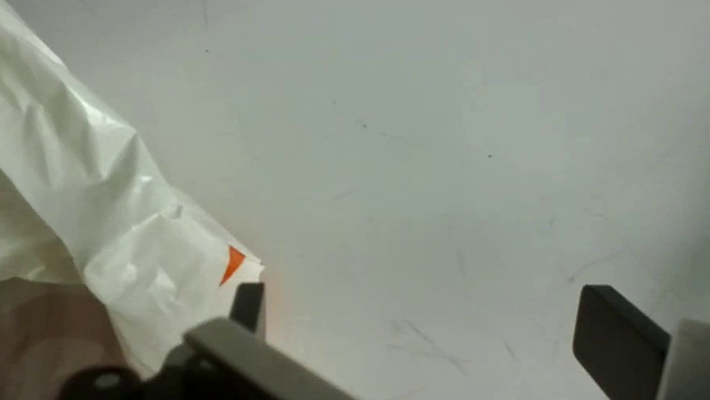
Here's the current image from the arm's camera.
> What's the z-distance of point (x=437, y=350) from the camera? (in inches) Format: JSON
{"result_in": 10.3}
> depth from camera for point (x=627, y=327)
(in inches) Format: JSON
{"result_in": 5.6}
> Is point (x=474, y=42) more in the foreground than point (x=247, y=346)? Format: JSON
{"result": false}
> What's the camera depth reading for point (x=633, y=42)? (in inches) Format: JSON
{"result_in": 9.6}
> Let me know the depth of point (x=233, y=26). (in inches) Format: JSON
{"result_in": 10.9}
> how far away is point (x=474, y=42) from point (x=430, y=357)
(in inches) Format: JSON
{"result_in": 5.5}
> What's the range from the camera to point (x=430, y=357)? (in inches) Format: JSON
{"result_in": 10.3}
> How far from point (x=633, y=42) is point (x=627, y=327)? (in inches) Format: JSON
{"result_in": 5.7}
